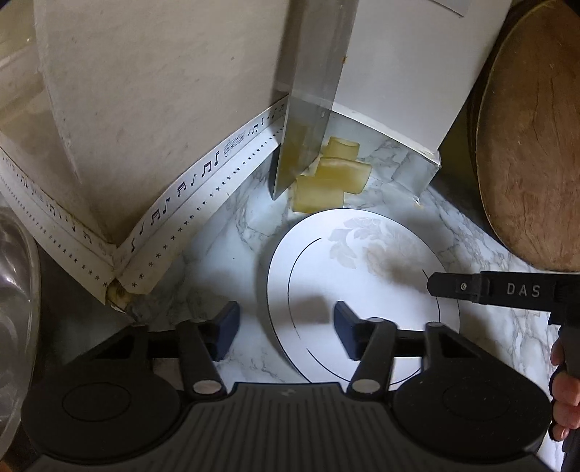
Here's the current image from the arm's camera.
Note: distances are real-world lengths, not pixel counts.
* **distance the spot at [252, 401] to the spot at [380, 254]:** 7.5 inches.
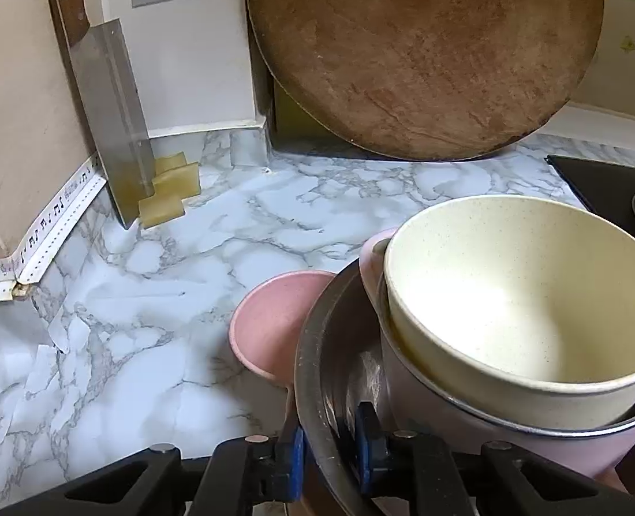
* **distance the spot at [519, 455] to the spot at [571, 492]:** 0.6 inches.
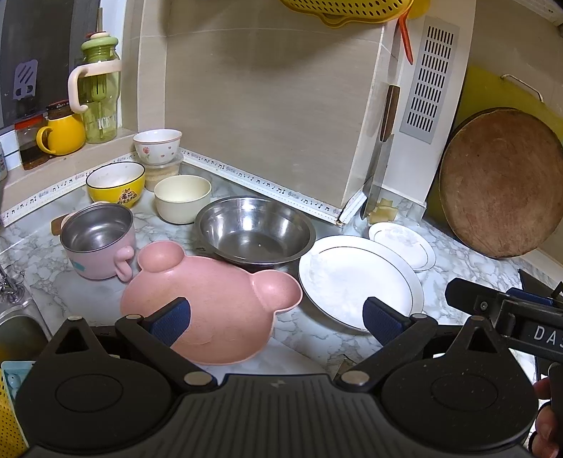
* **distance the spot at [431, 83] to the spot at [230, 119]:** 17.7 inches.
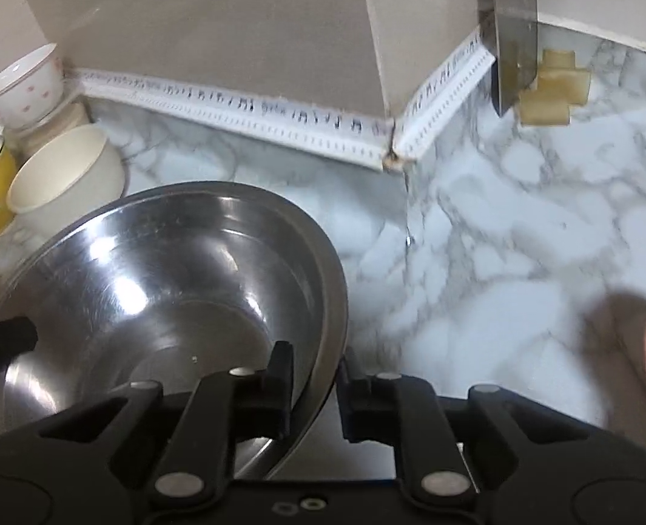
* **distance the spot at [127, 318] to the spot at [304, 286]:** 3.9 inches.
